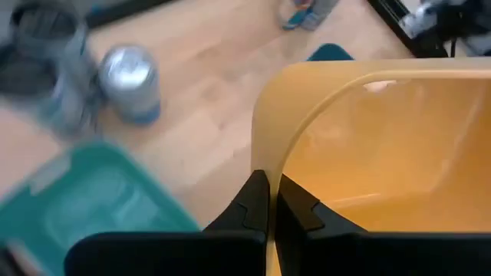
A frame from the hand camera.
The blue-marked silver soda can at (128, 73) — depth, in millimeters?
~278 millimeters

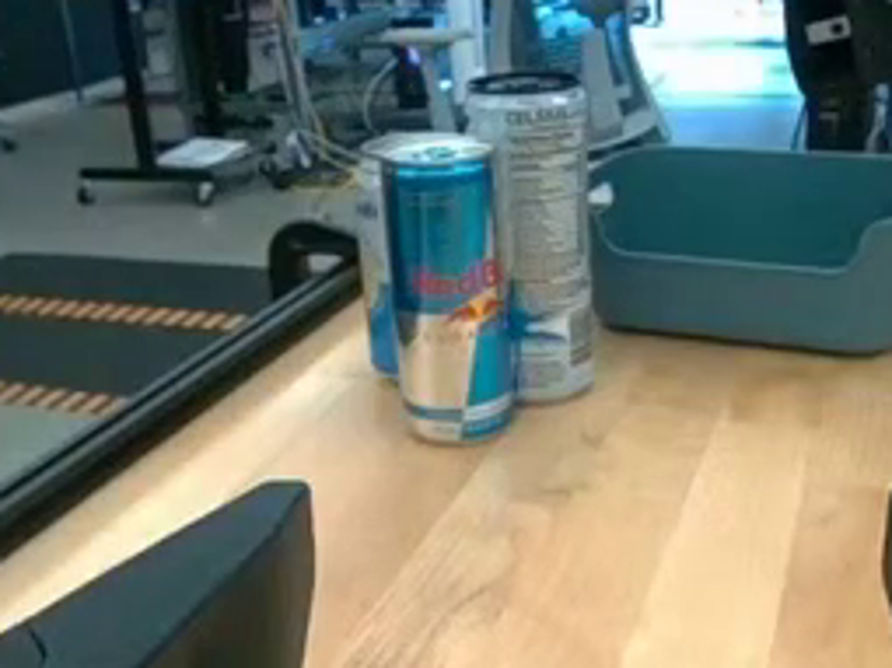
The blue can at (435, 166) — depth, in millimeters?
~525 millimeters

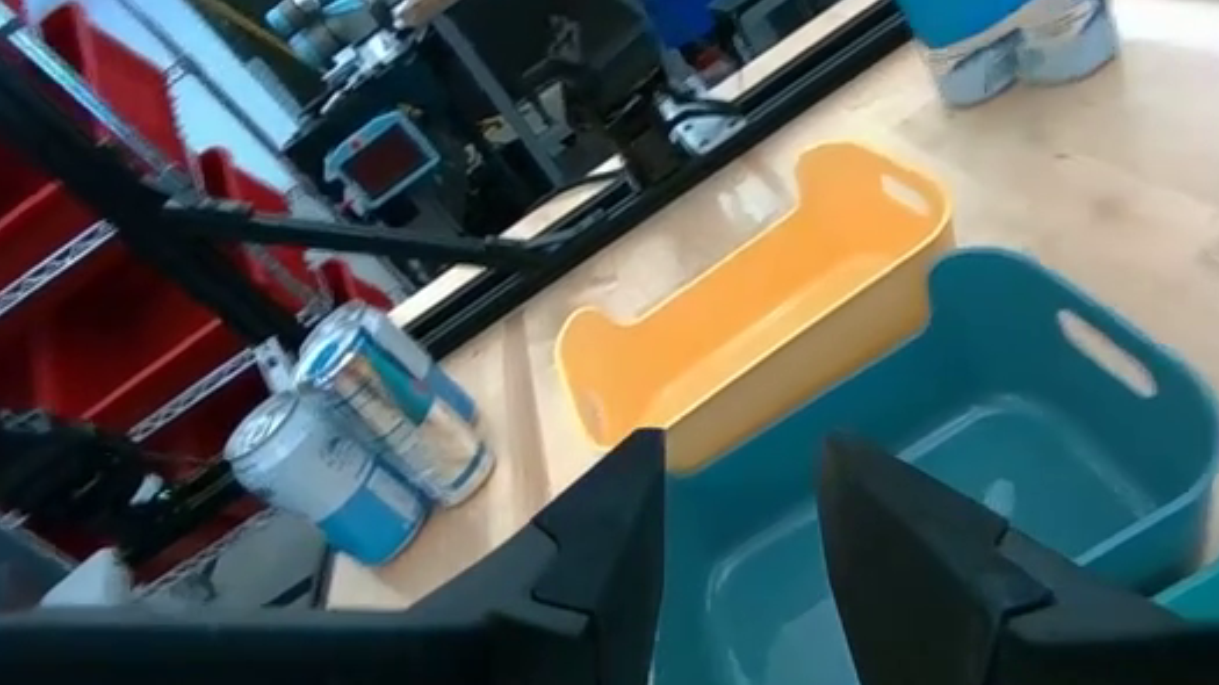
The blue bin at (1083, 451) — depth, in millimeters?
~298 millimeters

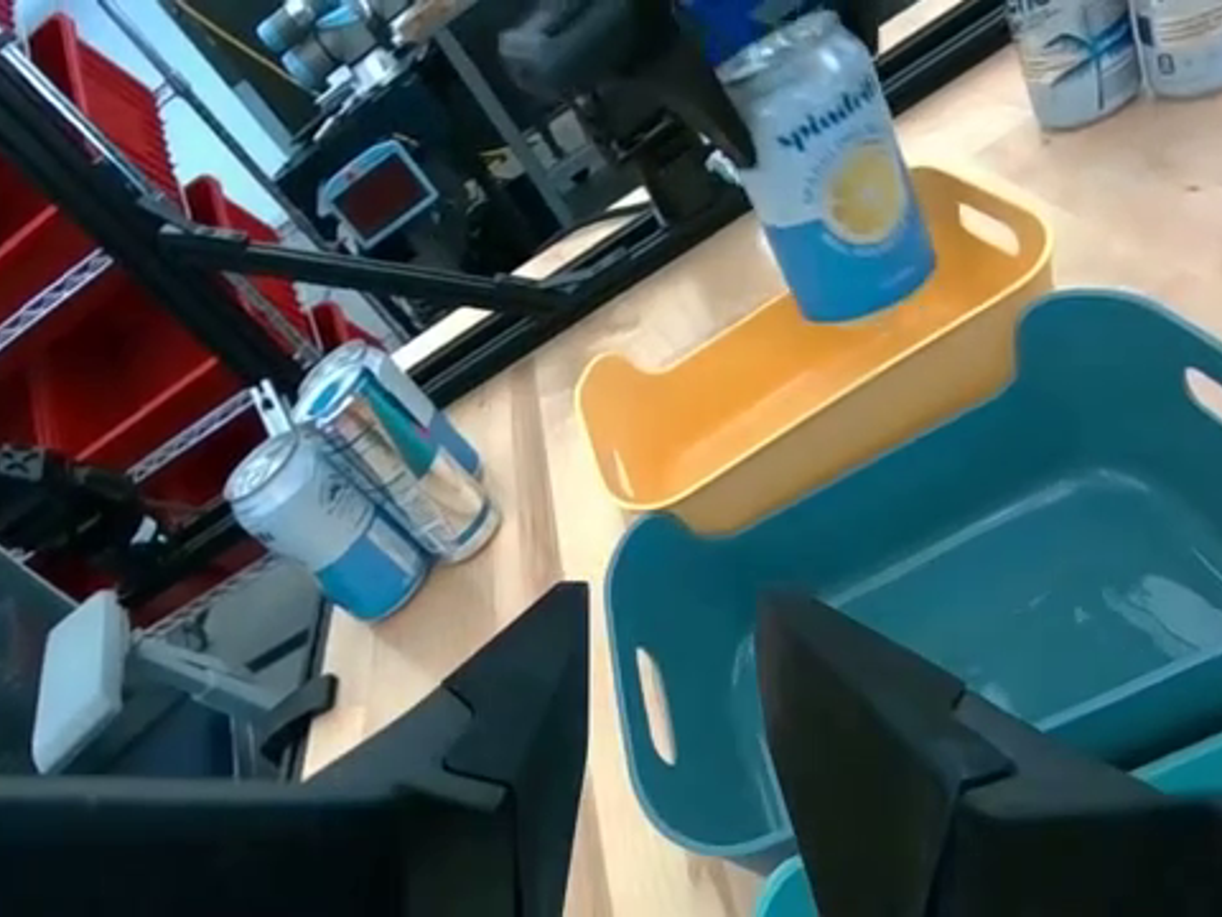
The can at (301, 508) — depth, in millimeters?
~468 millimeters

